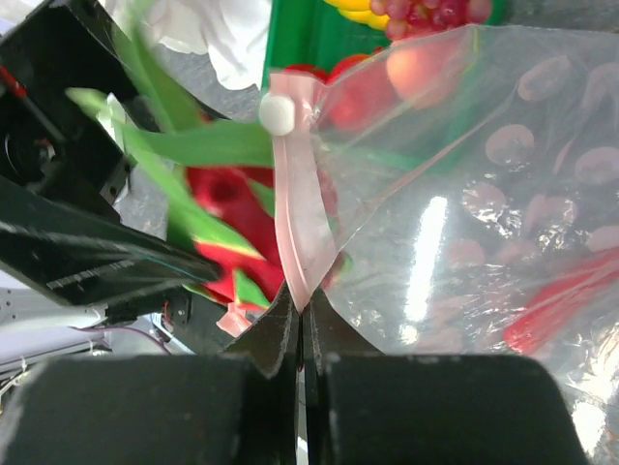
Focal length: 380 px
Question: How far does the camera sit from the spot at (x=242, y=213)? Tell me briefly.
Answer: About 156 millimetres.

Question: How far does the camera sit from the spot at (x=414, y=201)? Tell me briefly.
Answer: About 360 millimetres.

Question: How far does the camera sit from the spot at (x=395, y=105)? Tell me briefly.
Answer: About 329 millimetres.

